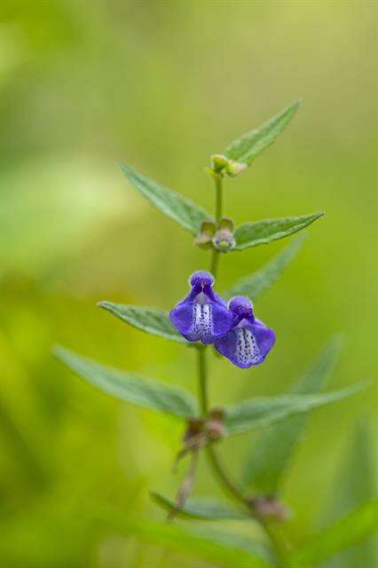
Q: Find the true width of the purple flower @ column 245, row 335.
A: It's about 11 mm across.
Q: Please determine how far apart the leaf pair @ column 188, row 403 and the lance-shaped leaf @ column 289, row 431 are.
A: Straight line: 29 mm.
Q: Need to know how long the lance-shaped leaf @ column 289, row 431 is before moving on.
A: It's 38 mm long.
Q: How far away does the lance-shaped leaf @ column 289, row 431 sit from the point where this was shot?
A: Roughly 285 mm from the viewpoint.
